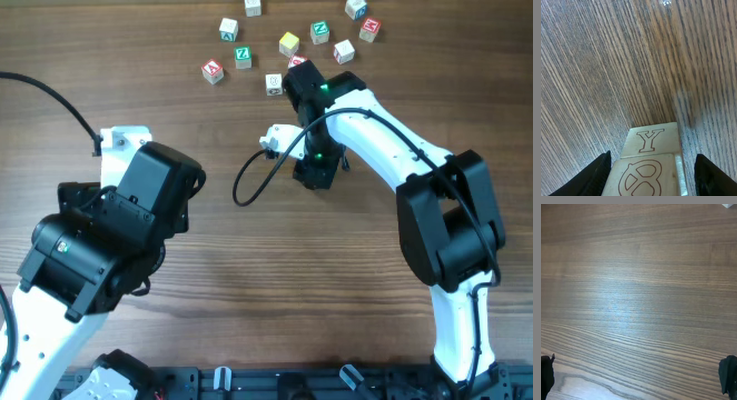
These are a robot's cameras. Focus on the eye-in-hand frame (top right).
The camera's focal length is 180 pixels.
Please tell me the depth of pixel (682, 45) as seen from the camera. 8.9 cm
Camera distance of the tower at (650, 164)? 7.8 cm
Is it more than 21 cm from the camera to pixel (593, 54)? no
